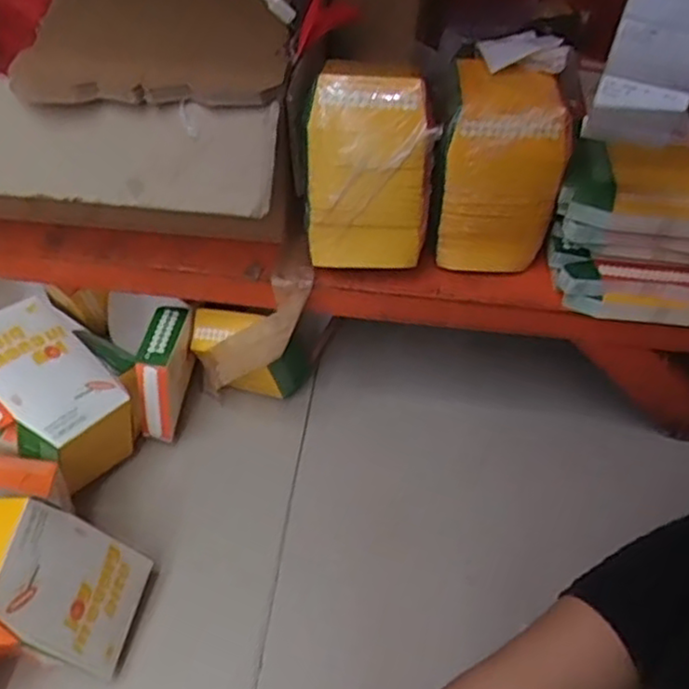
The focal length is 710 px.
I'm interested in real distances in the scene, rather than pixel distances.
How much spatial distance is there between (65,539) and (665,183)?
621 mm

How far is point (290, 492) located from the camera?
2.742 ft

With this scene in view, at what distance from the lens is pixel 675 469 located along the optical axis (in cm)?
82.7

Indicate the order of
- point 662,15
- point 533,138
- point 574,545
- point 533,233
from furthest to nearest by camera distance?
point 574,545, point 533,233, point 533,138, point 662,15

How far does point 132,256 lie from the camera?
73.8cm

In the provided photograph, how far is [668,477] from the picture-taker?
32.65 inches

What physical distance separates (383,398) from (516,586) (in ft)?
0.88

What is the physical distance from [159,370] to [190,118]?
0.25m

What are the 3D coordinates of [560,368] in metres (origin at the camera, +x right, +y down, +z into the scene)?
(0.257, 0.028, 0.848)

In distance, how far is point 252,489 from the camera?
0.83 meters

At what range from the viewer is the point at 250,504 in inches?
32.34

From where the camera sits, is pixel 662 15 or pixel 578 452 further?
pixel 578 452

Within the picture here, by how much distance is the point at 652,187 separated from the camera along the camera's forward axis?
0.67 meters

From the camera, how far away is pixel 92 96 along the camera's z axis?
0.63 metres

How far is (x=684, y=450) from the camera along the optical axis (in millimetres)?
826

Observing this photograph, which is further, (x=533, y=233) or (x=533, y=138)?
(x=533, y=233)

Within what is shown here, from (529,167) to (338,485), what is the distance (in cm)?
42.9

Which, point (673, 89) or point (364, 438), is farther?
point (364, 438)

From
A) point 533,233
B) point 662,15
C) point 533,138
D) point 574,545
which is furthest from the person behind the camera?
point 574,545

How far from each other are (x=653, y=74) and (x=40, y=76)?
0.50m

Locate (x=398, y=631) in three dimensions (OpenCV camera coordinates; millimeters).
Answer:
(61, 328, 812)

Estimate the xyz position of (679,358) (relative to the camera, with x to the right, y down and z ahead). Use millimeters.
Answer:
(346, 15, 735)

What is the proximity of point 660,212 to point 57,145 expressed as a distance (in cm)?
53.9
